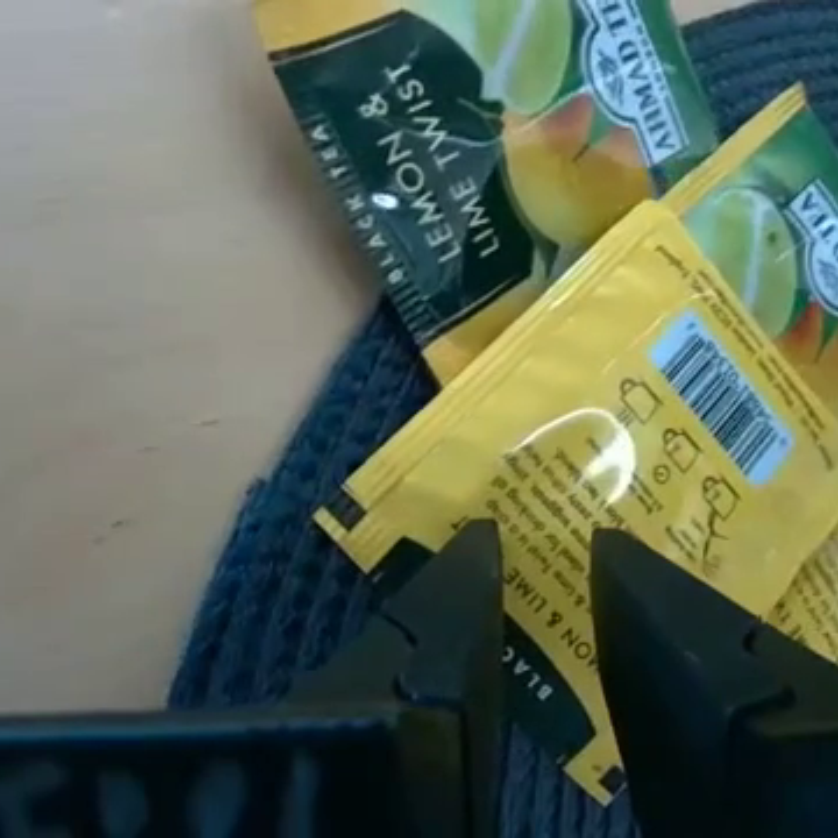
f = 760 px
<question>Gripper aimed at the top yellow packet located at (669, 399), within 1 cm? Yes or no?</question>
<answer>no</answer>
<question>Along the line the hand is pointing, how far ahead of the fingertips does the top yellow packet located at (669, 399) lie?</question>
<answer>0.017 m</answer>
